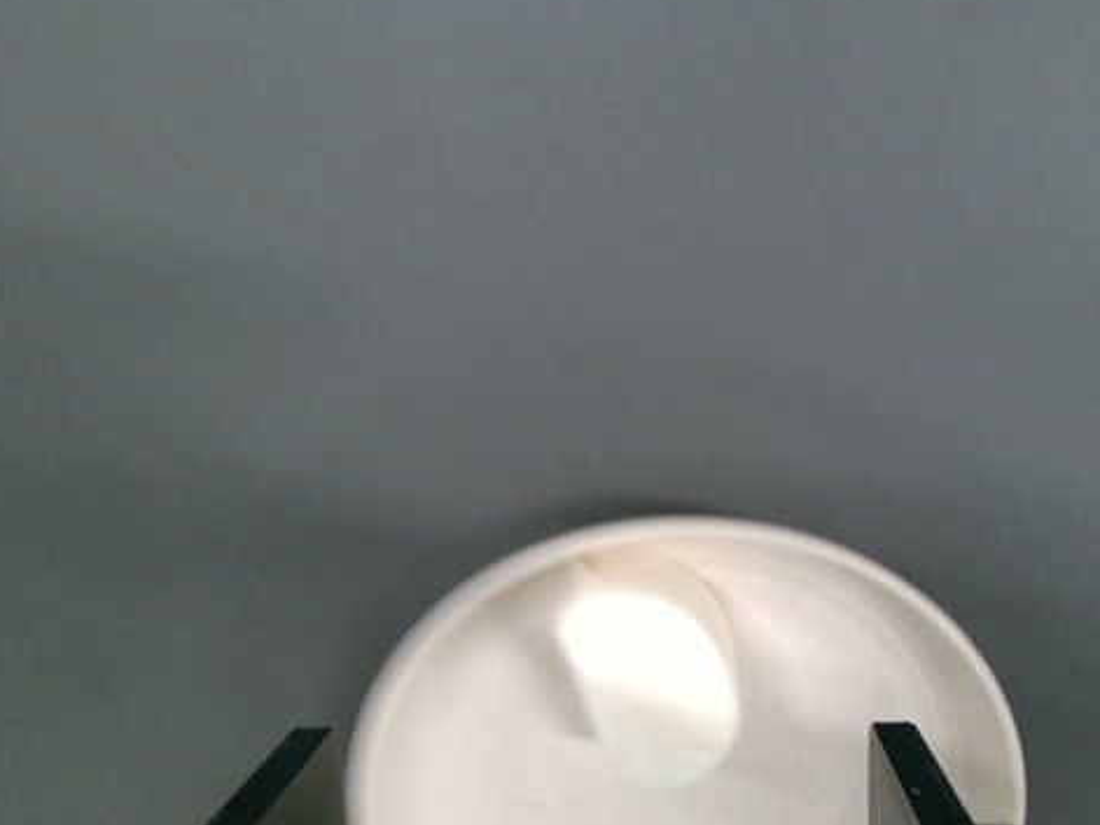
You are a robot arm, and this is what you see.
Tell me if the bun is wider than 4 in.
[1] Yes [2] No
2
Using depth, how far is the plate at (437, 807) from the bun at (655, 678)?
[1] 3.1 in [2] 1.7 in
1
